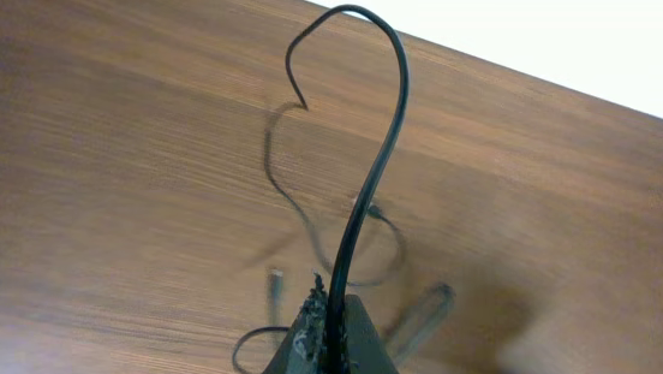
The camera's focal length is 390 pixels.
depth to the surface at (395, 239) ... 0.452 m.
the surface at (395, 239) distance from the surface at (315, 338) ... 0.390 m.
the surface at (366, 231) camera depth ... 0.448 m.
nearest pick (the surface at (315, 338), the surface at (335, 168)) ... The surface at (315, 338).
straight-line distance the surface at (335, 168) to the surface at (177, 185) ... 0.174 m.
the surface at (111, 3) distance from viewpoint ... 0.438 m.
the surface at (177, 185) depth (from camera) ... 0.423 m.
